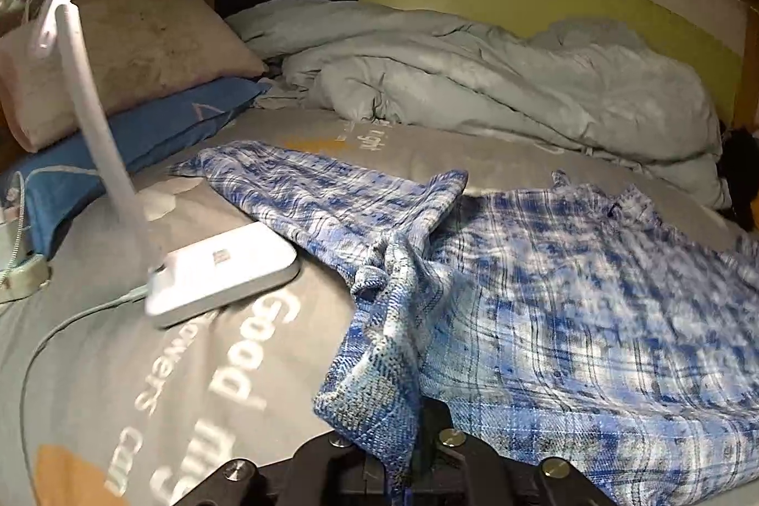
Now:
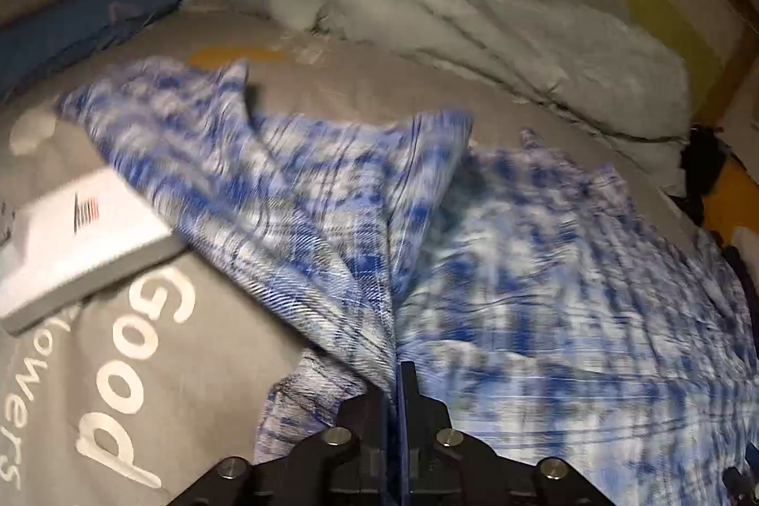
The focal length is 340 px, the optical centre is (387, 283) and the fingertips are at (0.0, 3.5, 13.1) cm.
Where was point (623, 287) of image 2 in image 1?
[640, 282]
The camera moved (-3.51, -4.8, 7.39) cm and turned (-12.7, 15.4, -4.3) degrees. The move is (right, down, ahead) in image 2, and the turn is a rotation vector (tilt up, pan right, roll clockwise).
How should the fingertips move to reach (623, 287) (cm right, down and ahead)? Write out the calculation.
In image 1: (640, 282)
Lens distortion: too large to triangulate
Depth by eye ≈ 26.2 cm
Right of the camera ≈ 22.1 cm
Down from the camera ≈ 0.4 cm
Offset = (right, down, depth) - fingertips = (22.1, 0.4, 26.2) - (0.0, 3.5, 13.1) = (22.1, -3.1, 13.1) cm
Would the fingertips close on that exact spot? no
